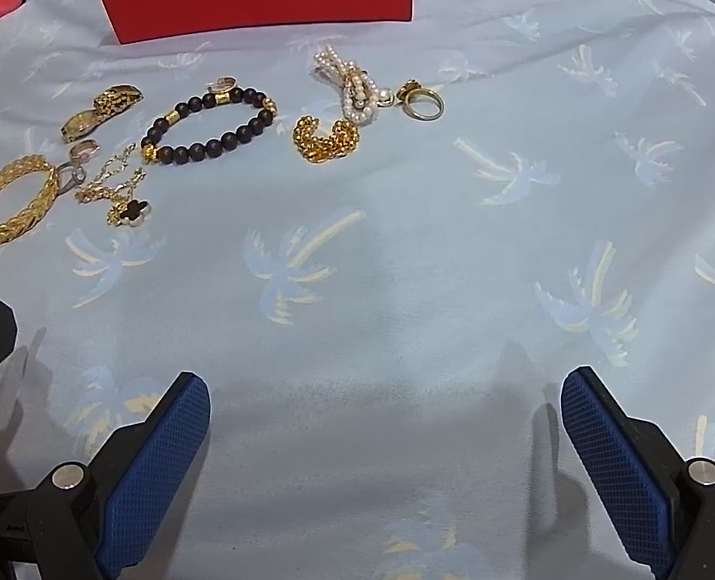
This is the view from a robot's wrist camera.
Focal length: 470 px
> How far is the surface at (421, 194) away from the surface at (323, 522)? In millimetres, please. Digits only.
127
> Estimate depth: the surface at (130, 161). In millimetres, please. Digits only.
208
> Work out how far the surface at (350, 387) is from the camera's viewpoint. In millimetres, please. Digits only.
135
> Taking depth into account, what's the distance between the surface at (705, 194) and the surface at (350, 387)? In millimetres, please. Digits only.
192
